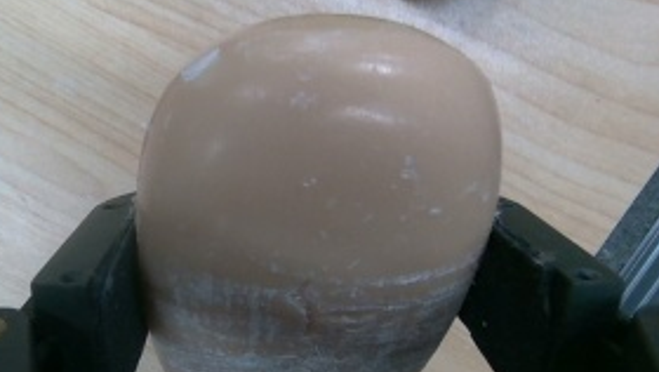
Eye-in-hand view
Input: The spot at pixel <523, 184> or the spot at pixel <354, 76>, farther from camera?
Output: spot at pixel <523, 184>
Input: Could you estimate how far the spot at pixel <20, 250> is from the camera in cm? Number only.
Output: 14.8
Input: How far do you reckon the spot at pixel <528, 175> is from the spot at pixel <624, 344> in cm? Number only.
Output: 9.9
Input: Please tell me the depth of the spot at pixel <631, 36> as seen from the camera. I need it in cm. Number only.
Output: 16.2
